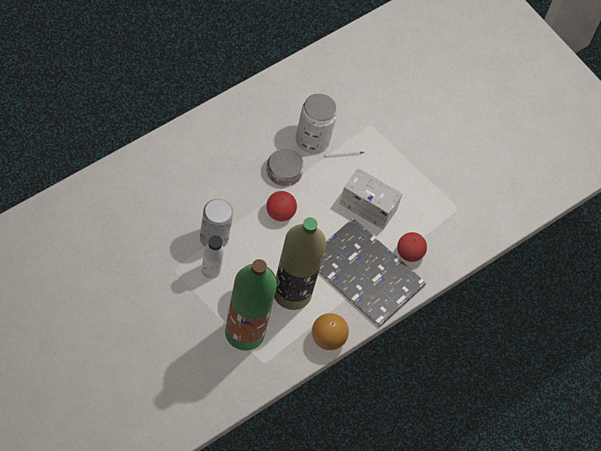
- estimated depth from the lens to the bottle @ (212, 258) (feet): 11.7
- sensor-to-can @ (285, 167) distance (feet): 12.3
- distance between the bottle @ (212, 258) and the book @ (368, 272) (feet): 1.2
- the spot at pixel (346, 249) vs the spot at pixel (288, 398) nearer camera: spot at pixel (346, 249)
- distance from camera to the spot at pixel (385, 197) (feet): 12.2
